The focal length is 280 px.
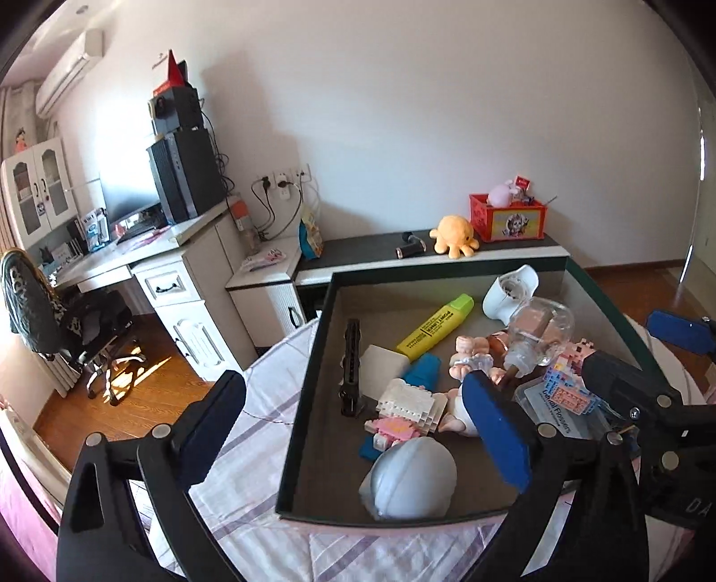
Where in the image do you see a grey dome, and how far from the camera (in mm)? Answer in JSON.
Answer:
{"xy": [409, 477], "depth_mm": 103}

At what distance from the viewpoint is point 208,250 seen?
95.4 centimetres

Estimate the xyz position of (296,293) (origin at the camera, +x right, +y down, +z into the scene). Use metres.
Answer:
(-0.215, -0.004, 1.056)

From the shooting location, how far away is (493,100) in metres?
0.906

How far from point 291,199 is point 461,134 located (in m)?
0.843

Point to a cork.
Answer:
[537,333]

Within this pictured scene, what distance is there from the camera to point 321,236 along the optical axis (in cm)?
132.6

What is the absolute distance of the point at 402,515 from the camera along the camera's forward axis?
0.097 metres

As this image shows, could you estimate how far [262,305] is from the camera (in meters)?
1.090

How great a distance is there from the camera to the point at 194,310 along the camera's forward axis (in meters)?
0.925

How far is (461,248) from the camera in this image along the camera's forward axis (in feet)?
3.293

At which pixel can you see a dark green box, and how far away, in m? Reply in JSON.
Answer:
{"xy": [308, 380], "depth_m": 0.181}

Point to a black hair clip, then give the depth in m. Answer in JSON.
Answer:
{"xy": [351, 365], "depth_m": 0.204}

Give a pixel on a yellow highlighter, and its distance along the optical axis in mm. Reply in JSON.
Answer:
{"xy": [436, 327], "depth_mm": 253}

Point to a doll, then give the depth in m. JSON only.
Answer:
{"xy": [470, 353], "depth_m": 0.186}

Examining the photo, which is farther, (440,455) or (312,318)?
(312,318)

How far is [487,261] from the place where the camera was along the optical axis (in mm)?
264

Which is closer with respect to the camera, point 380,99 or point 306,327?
point 306,327

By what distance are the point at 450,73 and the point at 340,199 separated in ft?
2.656

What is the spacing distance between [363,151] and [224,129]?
670 millimetres

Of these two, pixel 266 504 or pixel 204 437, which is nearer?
pixel 204 437

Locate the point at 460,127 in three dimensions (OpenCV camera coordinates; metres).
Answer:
(0.490, -0.747, 1.003)

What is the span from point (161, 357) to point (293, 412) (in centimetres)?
165.4
